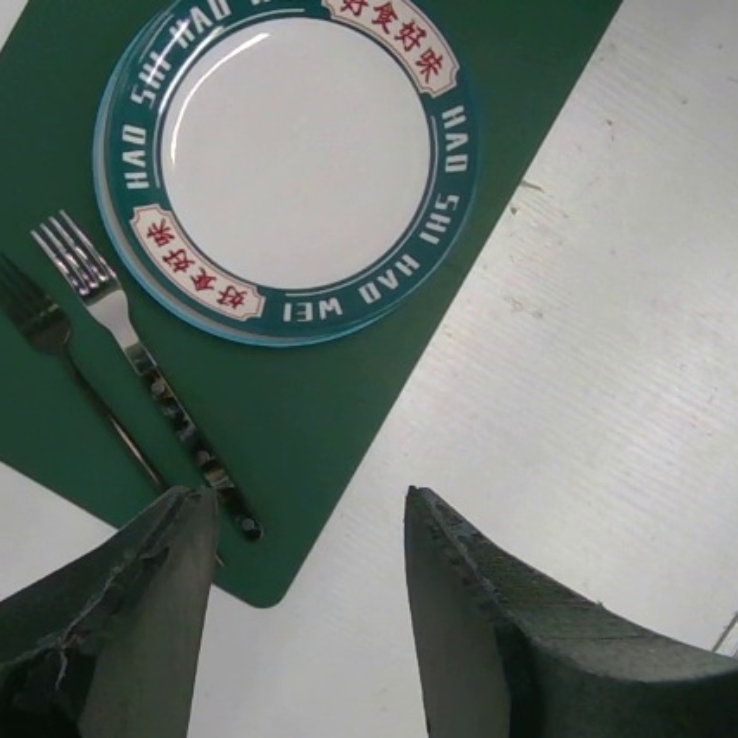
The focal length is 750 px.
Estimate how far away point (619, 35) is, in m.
0.411
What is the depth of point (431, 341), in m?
0.422
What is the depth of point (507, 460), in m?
0.426
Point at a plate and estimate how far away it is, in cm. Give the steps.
Location: (284, 132)
Edges: (95, 165), (476, 165)
Apparent span = 476 - 95 = 381 px
Actual span ≈ 20.5 cm
Depth = focal length × actual span / apparent span = 750 × 20.5 / 381 = 40.4 cm
